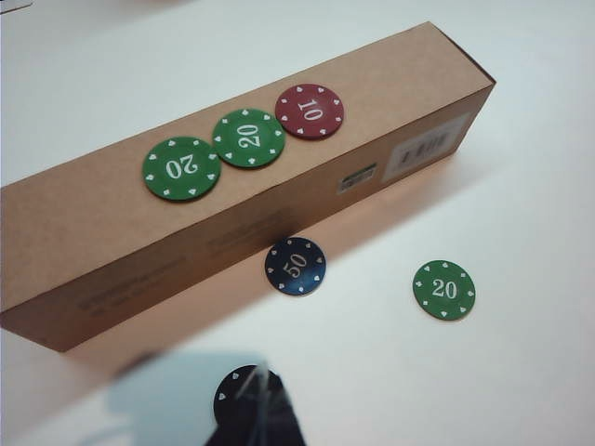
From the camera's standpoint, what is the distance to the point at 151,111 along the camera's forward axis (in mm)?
316

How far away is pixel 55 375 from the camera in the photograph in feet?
0.763

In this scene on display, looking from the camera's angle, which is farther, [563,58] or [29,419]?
[563,58]

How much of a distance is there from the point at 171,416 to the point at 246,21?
311mm

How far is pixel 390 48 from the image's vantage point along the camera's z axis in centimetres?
26.6

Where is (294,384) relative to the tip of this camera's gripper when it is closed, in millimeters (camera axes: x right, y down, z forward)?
(3, 52, 143)

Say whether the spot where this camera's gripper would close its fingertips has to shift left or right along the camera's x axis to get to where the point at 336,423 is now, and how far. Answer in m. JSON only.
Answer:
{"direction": "right", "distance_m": 0.026}

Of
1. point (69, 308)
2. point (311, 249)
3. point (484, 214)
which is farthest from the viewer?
point (484, 214)

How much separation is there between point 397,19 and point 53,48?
11.38 inches

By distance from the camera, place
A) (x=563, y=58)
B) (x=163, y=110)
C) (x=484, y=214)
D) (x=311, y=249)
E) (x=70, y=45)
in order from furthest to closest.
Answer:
(x=563, y=58) → (x=70, y=45) → (x=163, y=110) → (x=484, y=214) → (x=311, y=249)

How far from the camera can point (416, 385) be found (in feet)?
0.792

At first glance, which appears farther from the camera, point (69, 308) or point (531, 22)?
point (531, 22)

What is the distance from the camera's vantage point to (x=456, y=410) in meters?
0.237

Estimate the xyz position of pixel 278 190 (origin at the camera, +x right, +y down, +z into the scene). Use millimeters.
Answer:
(-14, -18, 222)

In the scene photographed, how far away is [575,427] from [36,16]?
49.0 cm

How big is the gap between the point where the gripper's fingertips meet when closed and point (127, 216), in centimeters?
14.0

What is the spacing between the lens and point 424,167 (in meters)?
0.308

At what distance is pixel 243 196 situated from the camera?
0.699 ft

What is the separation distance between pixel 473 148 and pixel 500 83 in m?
0.076

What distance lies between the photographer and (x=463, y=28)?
0.378 meters

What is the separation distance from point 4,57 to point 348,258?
0.313 m

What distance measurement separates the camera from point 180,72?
1.100ft

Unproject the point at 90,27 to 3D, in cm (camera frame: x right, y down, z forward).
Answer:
(-17.8, -16.3, 35.2)

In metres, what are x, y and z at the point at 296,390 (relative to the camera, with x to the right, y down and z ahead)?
(-0.005, 0.093, 0.236)

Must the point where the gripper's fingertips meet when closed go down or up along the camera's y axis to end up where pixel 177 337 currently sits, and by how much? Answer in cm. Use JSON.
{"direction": "down", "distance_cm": 2.8}

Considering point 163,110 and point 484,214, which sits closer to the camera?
point 484,214

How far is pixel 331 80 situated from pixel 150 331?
7.16 inches
